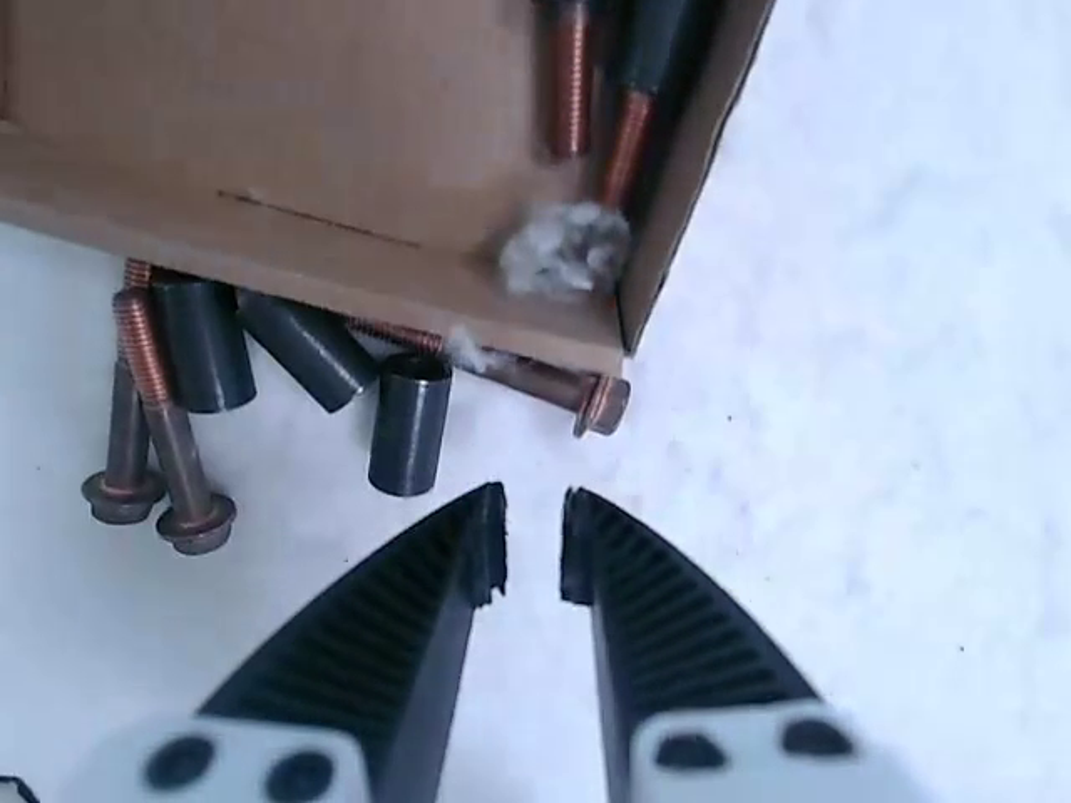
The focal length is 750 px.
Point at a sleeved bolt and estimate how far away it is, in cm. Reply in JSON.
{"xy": [656, 51], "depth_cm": 14.9}
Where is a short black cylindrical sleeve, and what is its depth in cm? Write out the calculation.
Position in the image: (410, 427)
Edges: (400, 495), (418, 352)
Span in the image = sqrt((418 - 400)**2 + (495 - 352)**2) = 144 px
Actual span ~ 3.6 cm
Depth = focal length * actual span / span in the image = 750 * 3.6 / 144 = 18.8 cm
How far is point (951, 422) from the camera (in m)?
0.198
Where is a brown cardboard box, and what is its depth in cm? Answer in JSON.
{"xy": [337, 235], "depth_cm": 17.1}
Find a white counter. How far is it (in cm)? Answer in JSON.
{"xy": [871, 335], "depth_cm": 18.9}
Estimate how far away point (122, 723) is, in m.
0.251
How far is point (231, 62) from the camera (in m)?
0.166
